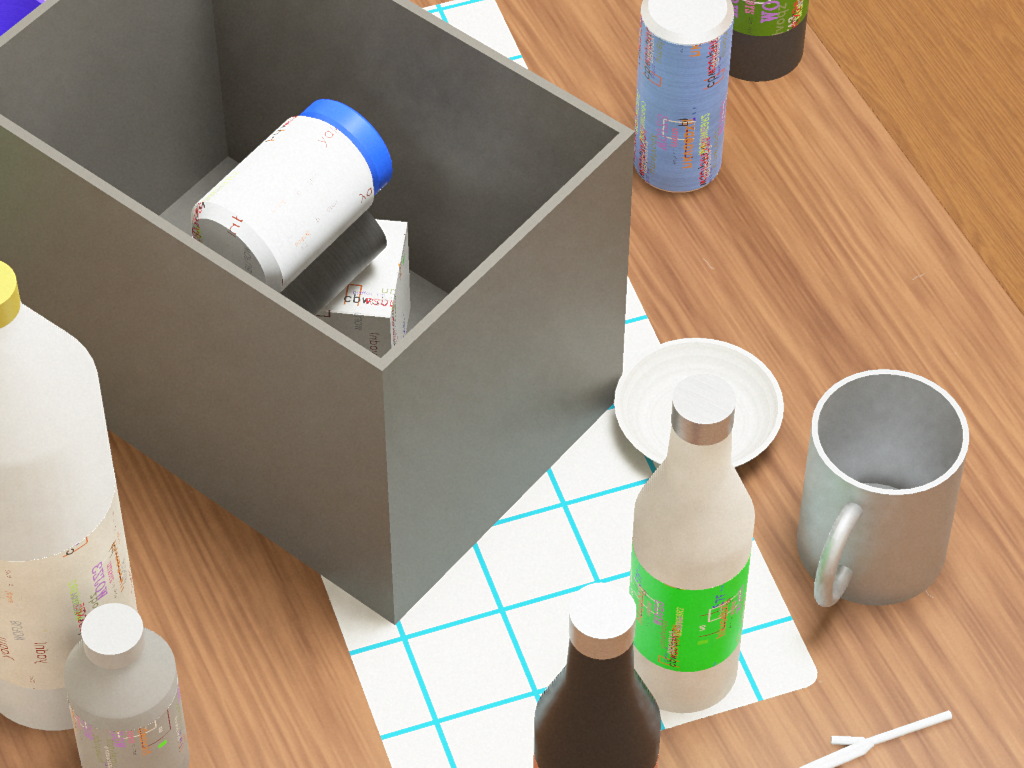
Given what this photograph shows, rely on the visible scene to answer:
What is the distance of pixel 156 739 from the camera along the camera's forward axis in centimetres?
152.6

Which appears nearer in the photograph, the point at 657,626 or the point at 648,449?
the point at 657,626

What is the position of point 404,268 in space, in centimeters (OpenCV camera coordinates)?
(-6.0, -6.5, 171.6)

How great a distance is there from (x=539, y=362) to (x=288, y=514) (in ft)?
0.52

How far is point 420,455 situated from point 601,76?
0.42m

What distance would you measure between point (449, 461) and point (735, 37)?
41.0 cm

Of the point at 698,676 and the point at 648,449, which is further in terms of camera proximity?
the point at 648,449

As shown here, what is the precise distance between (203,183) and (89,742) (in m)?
0.42

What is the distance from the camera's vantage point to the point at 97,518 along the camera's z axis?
4.865 ft

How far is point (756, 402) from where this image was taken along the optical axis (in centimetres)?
171.9

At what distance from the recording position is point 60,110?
167.0 cm

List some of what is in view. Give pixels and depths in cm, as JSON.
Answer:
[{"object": "bowl", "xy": [679, 361], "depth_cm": 173.4}, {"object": "jar", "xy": [294, 193], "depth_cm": 155.2}]

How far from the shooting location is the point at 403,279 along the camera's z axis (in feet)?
5.63

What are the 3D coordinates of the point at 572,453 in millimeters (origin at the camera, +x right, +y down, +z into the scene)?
(34, 39, 1707)

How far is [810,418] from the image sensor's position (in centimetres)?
172.4

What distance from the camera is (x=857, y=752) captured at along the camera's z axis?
158.4cm

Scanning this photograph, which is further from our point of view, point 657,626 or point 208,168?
point 208,168

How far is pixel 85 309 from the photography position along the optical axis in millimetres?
1636
